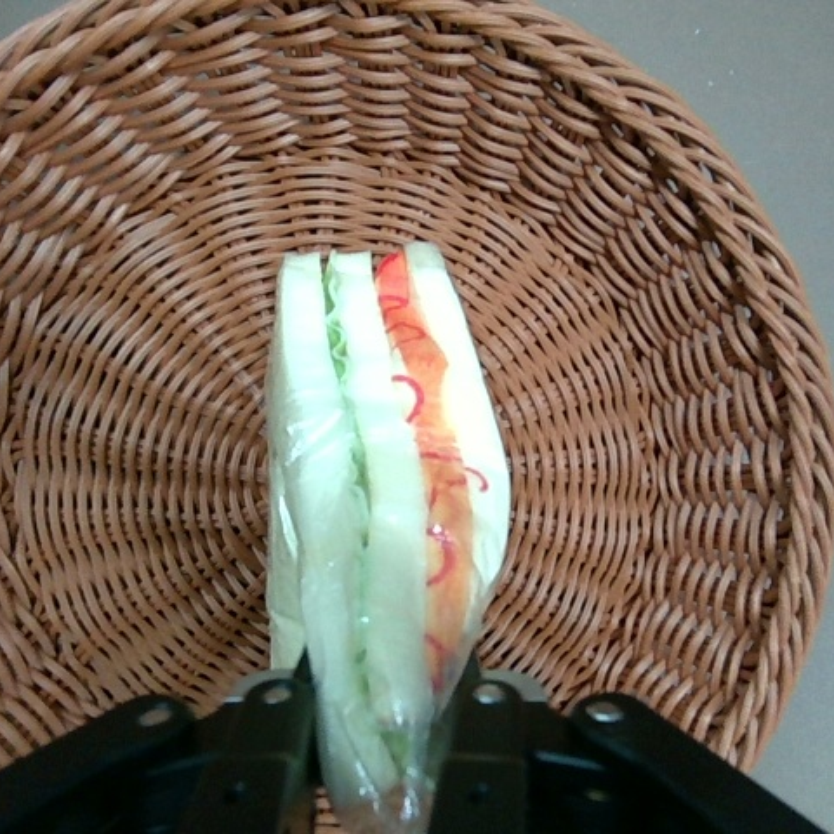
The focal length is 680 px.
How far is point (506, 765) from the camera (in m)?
0.092
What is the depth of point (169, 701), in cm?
11.5
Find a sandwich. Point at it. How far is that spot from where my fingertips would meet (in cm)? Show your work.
Where the fingertips would meet: at (399, 641), depth ≈ 16.3 cm
Sandwich: at (386, 556), depth ≈ 13.6 cm
Ahead = object depth - fingertip depth = 13.6 - 16.3 = -2.7 cm
Right of the fingertips ≈ -0.1 cm
Down from the fingertips ≈ -2.6 cm
Straight-line distance = √(ahead² + right² + down²) = √((-2.7)² + (-0.1)² + (-2.6)²) = 3.7 cm
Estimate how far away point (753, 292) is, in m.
0.191
